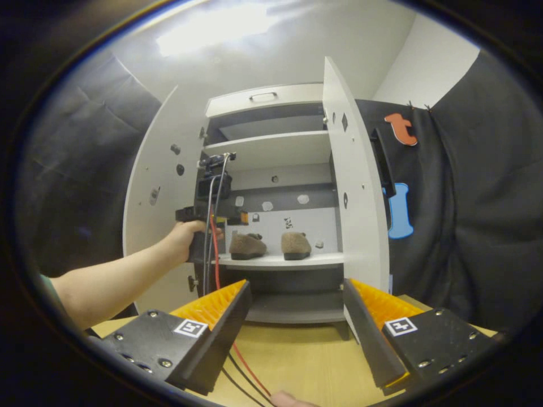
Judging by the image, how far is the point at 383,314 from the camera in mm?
75

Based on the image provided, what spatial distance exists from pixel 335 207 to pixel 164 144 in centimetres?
67.6

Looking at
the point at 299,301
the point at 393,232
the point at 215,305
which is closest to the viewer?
the point at 215,305

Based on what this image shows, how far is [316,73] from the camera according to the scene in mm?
1461

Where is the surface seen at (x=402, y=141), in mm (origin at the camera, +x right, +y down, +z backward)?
(710, -405, -759)

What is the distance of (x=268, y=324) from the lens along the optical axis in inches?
21.66

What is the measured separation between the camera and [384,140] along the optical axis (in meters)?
0.79

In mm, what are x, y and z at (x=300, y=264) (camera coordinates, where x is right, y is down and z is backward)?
(75, 186, -457)

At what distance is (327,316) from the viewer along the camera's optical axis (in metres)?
0.39

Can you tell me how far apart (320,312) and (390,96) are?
206.6 cm

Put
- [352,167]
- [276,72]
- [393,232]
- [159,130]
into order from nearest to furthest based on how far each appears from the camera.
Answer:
[352,167] → [159,130] → [393,232] → [276,72]

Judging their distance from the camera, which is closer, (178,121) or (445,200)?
(178,121)

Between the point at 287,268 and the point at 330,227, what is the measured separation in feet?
0.87

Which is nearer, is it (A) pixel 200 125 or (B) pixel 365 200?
(B) pixel 365 200

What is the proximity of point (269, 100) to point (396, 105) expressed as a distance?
896mm

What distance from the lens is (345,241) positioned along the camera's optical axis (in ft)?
1.30

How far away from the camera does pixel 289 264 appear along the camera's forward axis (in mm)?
471

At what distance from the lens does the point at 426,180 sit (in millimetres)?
691

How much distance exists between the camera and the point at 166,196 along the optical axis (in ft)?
1.44

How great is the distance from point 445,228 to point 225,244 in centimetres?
114.0

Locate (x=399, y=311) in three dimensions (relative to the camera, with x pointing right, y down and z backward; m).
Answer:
(0.075, 0.076, -0.070)

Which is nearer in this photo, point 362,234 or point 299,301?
point 362,234

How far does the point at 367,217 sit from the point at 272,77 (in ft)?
6.94
